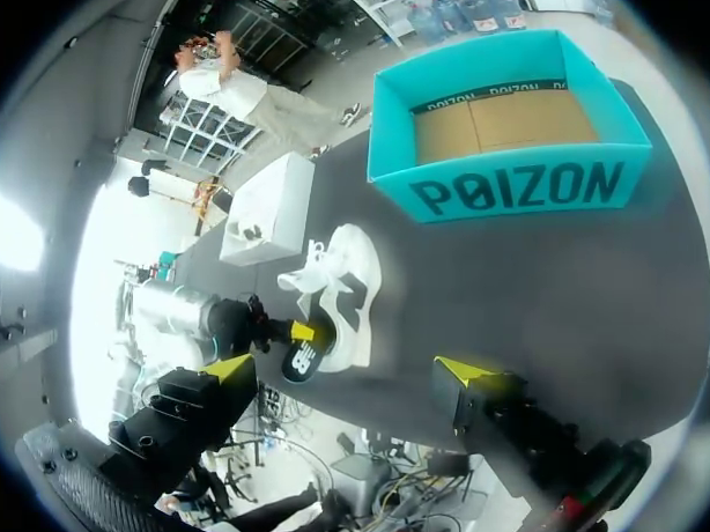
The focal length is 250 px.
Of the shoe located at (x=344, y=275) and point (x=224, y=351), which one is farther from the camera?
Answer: shoe located at (x=344, y=275)
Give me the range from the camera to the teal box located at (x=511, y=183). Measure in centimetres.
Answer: 25.3
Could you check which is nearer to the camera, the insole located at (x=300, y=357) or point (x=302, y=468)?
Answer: insole located at (x=300, y=357)
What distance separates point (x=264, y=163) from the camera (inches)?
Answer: 118.2
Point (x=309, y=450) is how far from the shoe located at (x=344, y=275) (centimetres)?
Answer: 168.5
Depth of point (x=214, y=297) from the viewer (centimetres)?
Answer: 40.5
